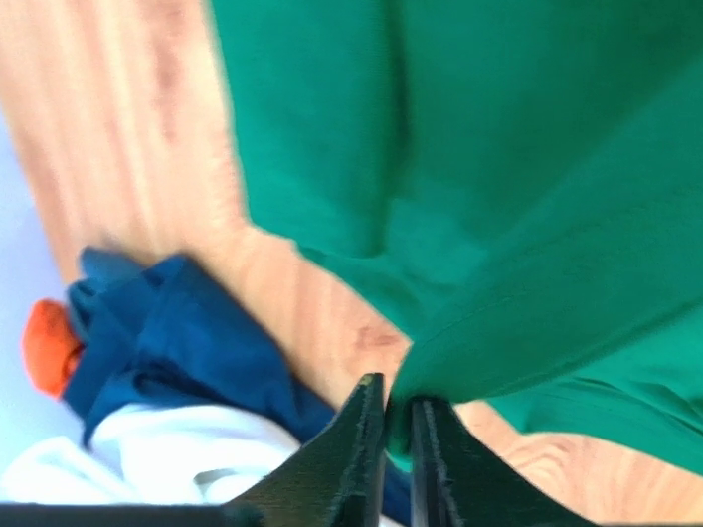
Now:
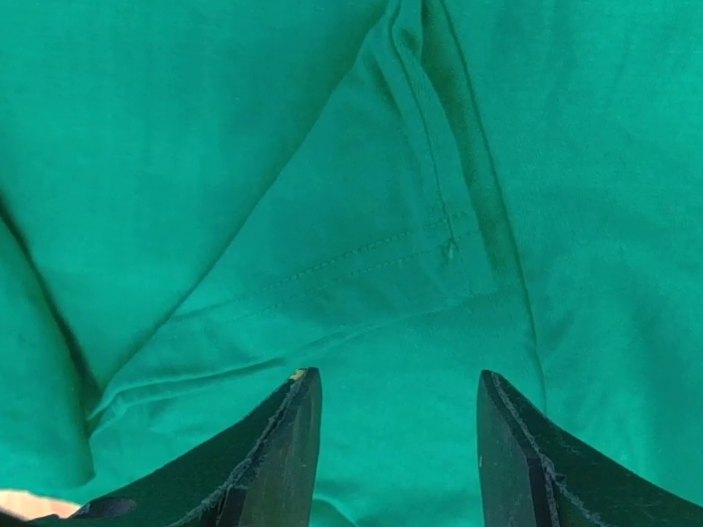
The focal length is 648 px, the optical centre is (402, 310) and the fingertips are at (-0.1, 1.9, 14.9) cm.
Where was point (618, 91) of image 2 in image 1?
out of view
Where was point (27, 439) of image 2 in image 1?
[327, 182]
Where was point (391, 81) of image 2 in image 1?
out of view
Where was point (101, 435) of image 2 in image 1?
[398, 205]
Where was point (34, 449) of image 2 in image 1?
[332, 198]
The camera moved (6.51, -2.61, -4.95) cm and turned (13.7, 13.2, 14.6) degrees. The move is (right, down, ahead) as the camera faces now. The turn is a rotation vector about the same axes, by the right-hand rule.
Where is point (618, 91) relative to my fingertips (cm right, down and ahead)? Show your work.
Match in image 1: out of view, so can't triangulate
Depth by eye: about 14.9 cm
Right of the camera = (x - centre x) * depth / focal length = (618 - 402) * 14.9 / 648 = 5.0 cm
Down from the camera = (y - centre y) * depth / focal length = (91 - 310) * 14.9 / 648 = -5.0 cm
From the fingertips = (right, down, depth) - fingertips = (5.0, -5.0, 14.9) - (-0.1, 1.9, 14.9) = (5.1, -6.9, 0.0) cm
Between the fingers? no
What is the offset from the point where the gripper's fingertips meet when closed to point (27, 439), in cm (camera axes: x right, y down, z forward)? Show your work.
Match in image 1: (327, 182)
Lens distortion: small
Without the rotation = (327, 182) rotated by (-13.7, -13.2, -14.6) degrees = (160, 378)
Shift in x = 160 - 27 = 133 px
Pixels from centre = 160 - 402 = -242 px
Depth = (focal length * move right - pixels from centre * move ahead) / shift = (648 * 6.51 - (-242) * (-4.95)) / 133 = (4218.48 - 1197.9) / 133 = 3020.58 / 133 = 22.7 cm
Right of the camera: about -13.3 cm
Down from the camera: about 4.5 cm
From the fingertips = (right, down, depth) - fingertips = (-13.3, 4.5, 22.7) - (-0.1, 1.9, 14.9) = (-13.2, 2.6, 7.8) cm
Between the fingers? no
